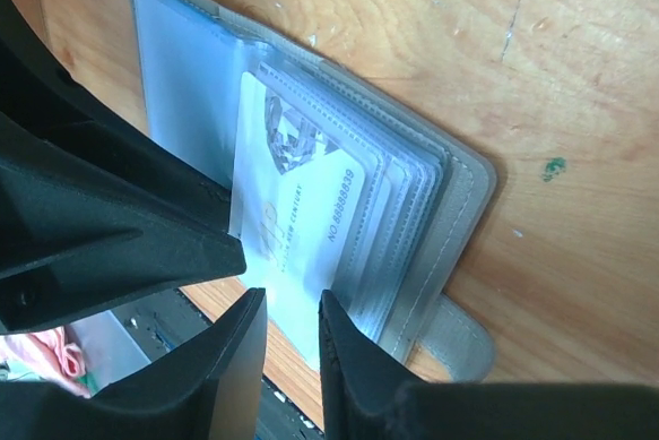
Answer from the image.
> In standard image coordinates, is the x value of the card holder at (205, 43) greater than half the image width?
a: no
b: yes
a
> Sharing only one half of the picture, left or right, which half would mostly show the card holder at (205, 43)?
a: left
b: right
a
